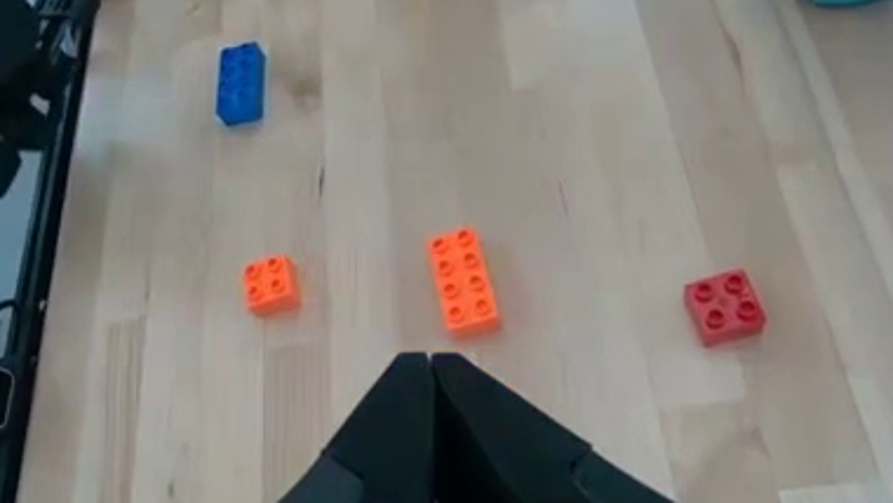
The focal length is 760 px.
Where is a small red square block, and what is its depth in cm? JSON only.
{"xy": [727, 311], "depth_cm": 40.8}
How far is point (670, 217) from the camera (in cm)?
46.0
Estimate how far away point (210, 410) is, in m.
0.51
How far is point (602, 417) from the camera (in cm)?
42.3
